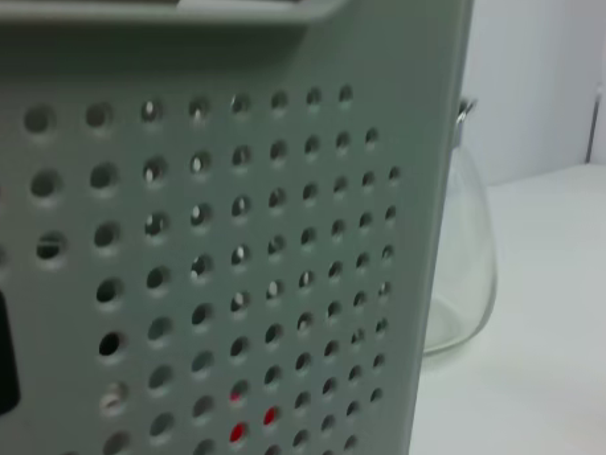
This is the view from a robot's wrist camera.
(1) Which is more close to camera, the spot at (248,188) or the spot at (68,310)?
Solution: the spot at (68,310)
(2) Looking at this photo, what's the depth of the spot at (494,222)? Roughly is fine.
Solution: approx. 24 inches
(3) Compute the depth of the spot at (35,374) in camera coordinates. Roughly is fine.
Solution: approx. 5 inches
